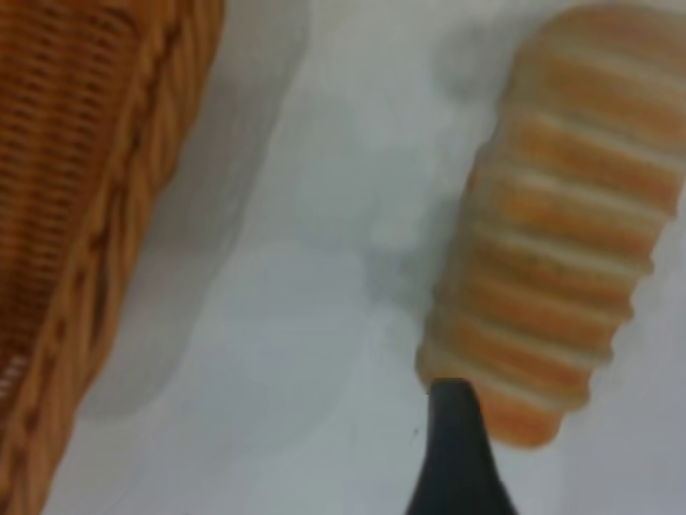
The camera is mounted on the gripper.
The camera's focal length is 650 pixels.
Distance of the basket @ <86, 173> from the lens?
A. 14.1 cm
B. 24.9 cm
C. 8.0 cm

B. 24.9 cm

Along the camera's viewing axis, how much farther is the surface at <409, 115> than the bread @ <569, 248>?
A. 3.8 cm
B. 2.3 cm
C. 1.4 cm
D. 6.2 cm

A. 3.8 cm

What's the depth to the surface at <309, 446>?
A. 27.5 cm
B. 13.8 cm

A. 27.5 cm

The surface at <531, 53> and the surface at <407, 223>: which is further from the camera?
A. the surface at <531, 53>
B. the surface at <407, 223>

B. the surface at <407, 223>

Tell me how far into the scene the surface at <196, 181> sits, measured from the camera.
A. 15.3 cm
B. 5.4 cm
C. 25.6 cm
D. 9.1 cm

C. 25.6 cm

